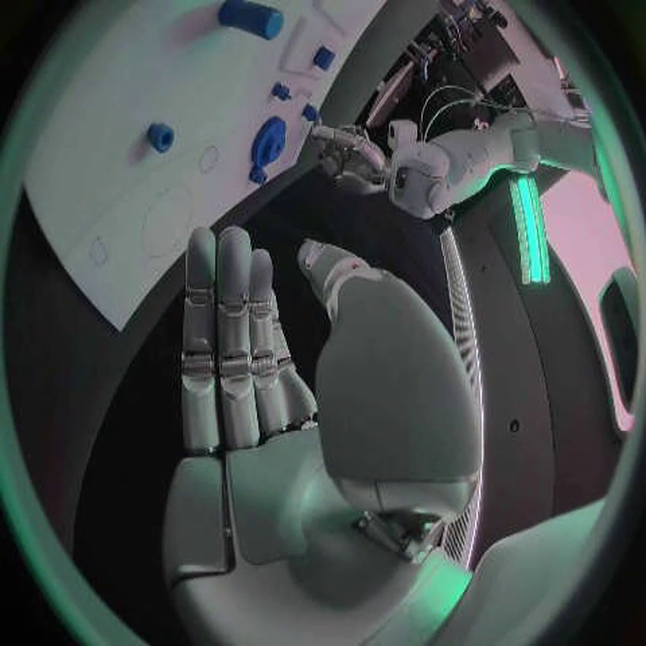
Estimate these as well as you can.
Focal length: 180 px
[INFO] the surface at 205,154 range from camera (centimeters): 12.2
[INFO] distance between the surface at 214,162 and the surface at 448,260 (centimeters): 252.3
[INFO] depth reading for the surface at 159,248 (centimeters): 13.7
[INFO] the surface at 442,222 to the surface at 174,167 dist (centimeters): 309.1
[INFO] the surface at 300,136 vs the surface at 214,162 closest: surface at 214,162
